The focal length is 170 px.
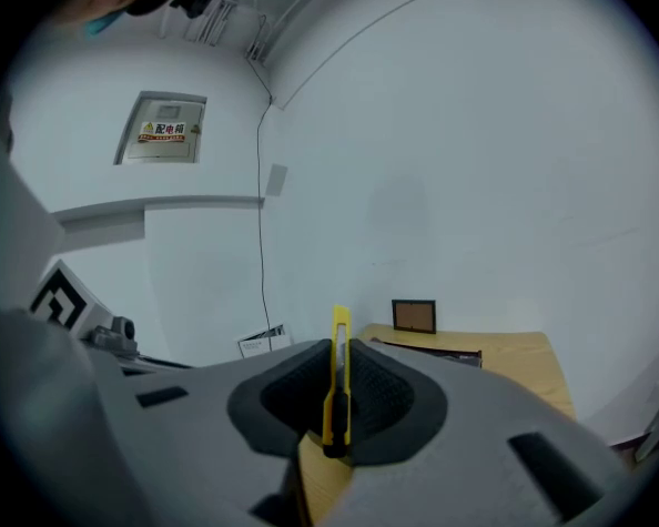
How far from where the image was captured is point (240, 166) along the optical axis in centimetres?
84.2

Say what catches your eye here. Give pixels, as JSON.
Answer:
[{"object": "knife", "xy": [340, 366]}, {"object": "box", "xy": [437, 353]}]

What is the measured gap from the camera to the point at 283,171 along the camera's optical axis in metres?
0.912

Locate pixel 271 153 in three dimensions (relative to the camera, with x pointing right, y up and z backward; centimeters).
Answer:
(-35.3, 64.8, -86.3)

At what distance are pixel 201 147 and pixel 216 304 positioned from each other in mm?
868

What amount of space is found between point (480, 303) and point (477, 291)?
0.038 metres

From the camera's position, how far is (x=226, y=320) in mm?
798

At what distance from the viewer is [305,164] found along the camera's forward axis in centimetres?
79.0

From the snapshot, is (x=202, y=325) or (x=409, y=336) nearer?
(x=409, y=336)

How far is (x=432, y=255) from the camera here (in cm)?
45.0

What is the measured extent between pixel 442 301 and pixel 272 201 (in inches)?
41.15

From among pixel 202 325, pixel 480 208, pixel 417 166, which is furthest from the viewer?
pixel 202 325

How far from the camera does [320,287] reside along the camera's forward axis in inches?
33.16

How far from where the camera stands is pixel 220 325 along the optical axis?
2.528 feet

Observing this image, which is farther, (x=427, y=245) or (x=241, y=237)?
(x=241, y=237)

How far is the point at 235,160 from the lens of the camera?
32.48 inches

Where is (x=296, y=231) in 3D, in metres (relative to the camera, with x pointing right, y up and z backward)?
(-0.183, 0.179, -0.916)

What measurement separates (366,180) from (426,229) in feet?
0.923
